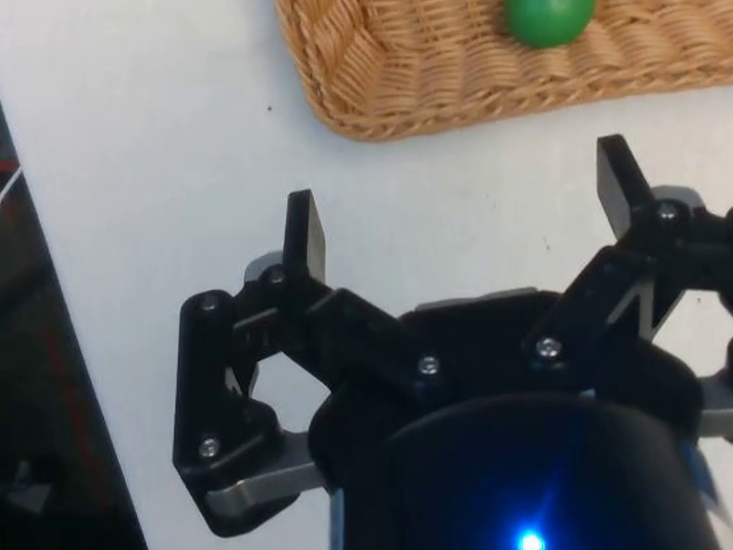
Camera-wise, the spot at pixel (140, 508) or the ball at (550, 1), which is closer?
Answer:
The ball at (550, 1) is nearer.
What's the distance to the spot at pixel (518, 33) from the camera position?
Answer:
The spot at pixel (518, 33) sits about 407mm away.
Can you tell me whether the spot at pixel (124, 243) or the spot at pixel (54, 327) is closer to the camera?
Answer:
I'd say the spot at pixel (124, 243).
